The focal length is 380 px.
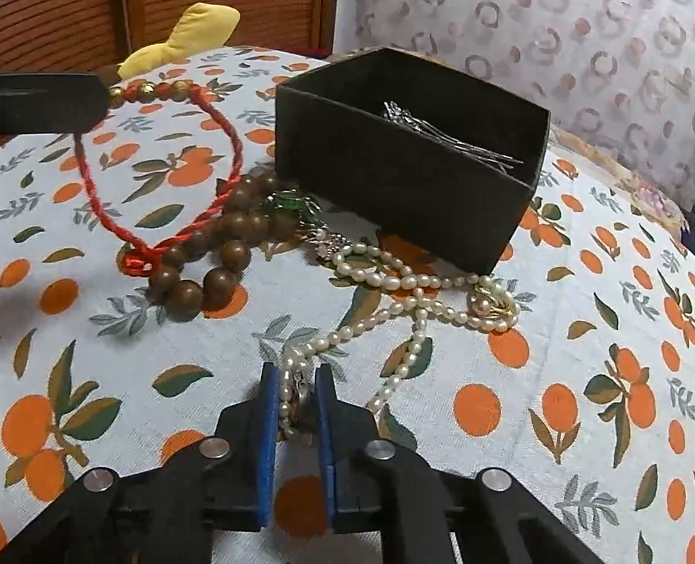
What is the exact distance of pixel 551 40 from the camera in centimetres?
139.6

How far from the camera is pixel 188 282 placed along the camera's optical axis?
13.9 cm

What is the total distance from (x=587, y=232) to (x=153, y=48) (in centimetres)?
60.2

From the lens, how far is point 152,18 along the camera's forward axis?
611 mm

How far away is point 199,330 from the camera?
0.454 feet

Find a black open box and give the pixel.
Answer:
(412, 165)

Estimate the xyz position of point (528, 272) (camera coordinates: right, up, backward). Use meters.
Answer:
(0.097, 0.005, -0.185)

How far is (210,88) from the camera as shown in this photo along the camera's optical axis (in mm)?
291

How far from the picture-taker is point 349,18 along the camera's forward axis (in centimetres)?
187.0

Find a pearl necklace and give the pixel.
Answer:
(393, 280)

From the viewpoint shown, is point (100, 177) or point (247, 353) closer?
point (247, 353)

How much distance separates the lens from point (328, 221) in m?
0.19

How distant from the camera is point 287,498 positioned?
10.4cm

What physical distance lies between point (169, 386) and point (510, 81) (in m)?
2.12

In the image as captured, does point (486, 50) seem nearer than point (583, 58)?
No

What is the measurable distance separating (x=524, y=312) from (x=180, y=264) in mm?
160

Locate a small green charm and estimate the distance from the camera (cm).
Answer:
[293, 206], 16.7 cm

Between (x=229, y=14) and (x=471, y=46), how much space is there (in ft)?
5.47

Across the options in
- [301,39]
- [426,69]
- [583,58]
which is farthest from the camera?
[583,58]

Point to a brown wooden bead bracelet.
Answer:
[216, 250]

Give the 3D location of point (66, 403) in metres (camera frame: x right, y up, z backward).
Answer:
(-0.104, -0.047, -0.107)
